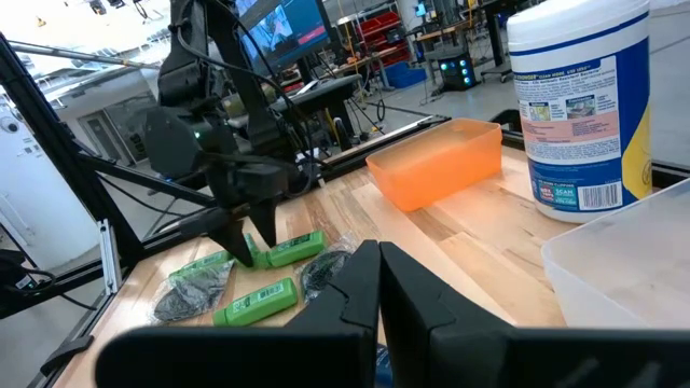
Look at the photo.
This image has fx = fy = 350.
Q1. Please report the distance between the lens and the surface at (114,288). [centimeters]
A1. 61.1 cm

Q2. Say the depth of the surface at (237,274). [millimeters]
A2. 523 mm

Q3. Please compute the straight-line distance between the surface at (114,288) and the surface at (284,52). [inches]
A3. 33.8 in

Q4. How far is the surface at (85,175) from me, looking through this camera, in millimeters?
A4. 650 mm

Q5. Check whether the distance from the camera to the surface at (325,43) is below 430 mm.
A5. no

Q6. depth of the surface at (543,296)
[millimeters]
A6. 295 mm

